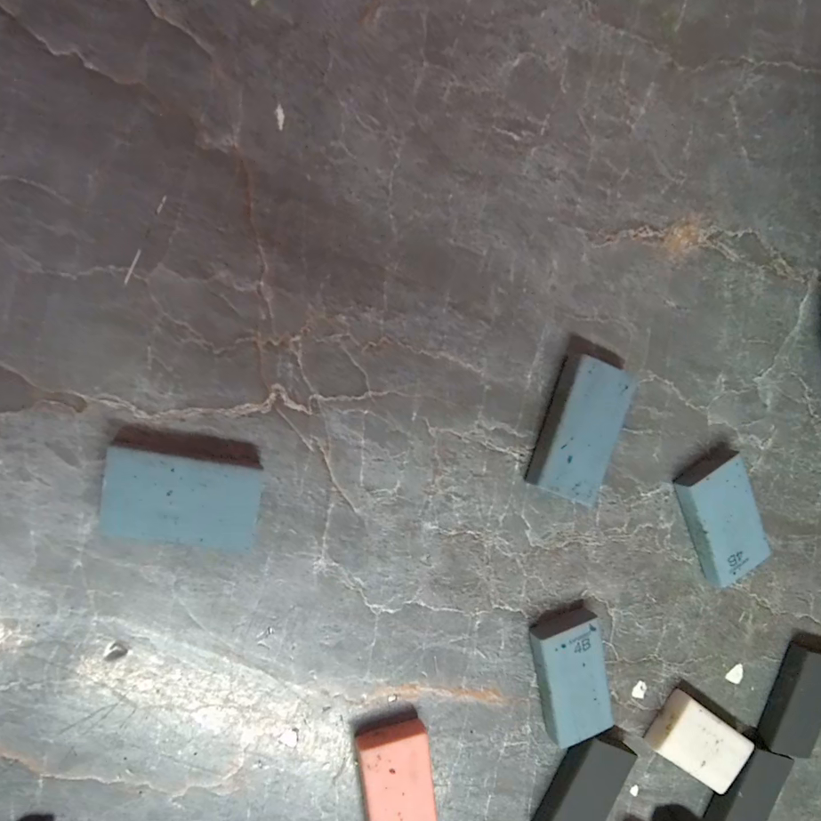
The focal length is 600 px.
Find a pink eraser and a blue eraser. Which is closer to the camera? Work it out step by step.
Pink eraser: pixel (399, 792), depth ≈ 21.2 cm
Blue eraser: pixel (181, 497), depth ≈ 17.4 cm
Comparison: 17.4 < 21.2
Closer to the camera: blue eraser
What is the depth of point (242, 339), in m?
0.180
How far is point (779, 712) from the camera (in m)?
0.259
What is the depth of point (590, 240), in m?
0.202
